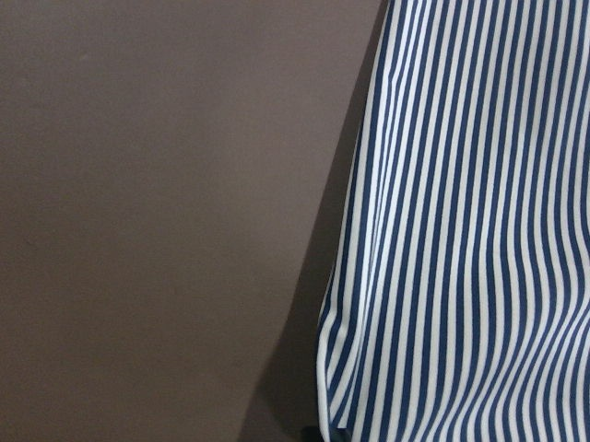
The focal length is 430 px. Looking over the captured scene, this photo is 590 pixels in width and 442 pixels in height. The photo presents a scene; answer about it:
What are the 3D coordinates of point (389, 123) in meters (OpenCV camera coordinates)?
(0.045, -0.048, 0.207)

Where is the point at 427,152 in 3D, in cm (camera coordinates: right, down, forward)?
(6.4, -3.5, 20.8)

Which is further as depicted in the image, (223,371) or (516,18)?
(516,18)

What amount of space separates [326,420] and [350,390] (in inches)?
0.65

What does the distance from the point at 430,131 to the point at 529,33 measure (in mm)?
74

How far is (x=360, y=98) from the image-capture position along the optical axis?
8.31 inches

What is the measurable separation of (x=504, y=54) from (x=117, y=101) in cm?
19.3

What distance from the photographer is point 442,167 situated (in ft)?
0.680

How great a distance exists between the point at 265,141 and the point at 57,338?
0.428 feet

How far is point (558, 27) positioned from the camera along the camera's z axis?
21.7cm

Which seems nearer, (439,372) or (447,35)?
(439,372)

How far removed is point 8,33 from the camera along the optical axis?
210mm

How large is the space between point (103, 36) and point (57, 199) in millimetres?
84

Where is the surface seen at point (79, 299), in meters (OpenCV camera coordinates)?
(-0.098, 0.035, 0.194)

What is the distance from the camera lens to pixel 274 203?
0.667ft

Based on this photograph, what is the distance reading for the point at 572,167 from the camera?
20.9 cm

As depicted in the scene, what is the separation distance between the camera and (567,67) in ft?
0.703

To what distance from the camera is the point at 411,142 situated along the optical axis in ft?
0.682

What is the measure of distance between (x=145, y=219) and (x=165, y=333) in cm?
5.3

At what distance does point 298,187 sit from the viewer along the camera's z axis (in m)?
0.204

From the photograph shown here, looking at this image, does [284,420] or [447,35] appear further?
[447,35]
